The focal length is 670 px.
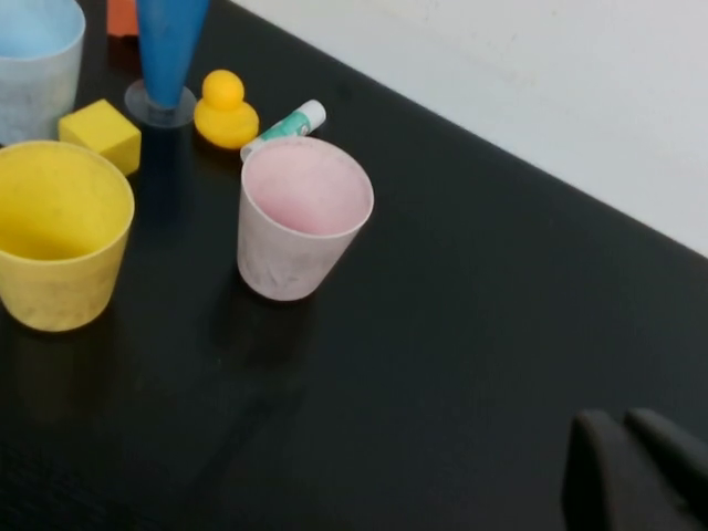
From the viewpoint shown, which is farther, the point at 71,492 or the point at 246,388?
the point at 246,388

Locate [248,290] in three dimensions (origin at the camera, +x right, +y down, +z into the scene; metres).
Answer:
(-0.067, 0.012, 0.463)

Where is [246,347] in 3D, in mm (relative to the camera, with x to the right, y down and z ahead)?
(-65, 49, 437)

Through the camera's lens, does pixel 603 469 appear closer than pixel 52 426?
Yes

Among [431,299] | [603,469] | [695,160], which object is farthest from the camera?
[695,160]

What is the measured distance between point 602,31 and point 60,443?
1.685 feet

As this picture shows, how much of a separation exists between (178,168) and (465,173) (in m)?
0.26

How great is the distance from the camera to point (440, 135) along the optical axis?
0.64m

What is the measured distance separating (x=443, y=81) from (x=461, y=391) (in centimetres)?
32.5

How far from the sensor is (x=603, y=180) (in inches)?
25.78

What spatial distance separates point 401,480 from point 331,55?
427 mm

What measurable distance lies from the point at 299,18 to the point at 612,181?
0.35m

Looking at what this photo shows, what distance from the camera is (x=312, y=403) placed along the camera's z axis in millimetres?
429

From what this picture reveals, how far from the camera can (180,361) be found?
0.42m

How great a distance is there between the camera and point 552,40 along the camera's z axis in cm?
58.7

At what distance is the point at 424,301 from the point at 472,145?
20.6 centimetres

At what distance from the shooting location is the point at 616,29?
55.9 centimetres

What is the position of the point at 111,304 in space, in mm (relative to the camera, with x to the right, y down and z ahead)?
(-148, 20, 425)

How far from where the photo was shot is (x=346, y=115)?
610 millimetres

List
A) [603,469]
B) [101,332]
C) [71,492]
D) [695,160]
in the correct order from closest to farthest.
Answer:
[603,469] < [71,492] < [101,332] < [695,160]

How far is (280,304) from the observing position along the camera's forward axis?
0.47 meters

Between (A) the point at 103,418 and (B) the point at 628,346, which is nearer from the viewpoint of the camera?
(A) the point at 103,418

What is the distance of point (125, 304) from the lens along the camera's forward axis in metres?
0.43
